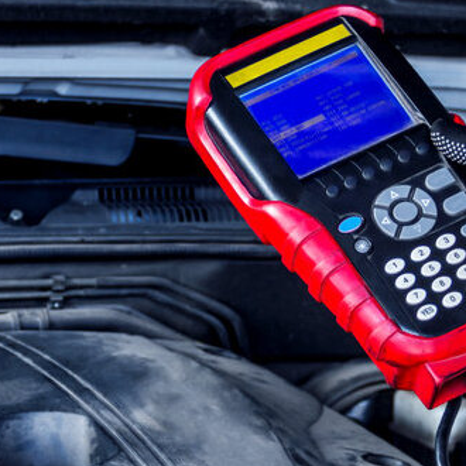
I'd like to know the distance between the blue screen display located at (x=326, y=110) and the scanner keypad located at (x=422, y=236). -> approx. 10.3 centimetres
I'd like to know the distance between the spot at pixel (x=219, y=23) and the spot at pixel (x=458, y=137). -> approx. 18.8 centimetres
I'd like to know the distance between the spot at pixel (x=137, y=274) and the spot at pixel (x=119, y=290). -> approx. 2.1 centimetres
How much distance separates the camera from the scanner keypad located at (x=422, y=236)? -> approx. 94.3 centimetres
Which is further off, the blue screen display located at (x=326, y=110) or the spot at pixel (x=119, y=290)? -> the spot at pixel (x=119, y=290)
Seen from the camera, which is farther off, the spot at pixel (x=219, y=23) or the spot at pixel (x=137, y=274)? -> the spot at pixel (x=137, y=274)
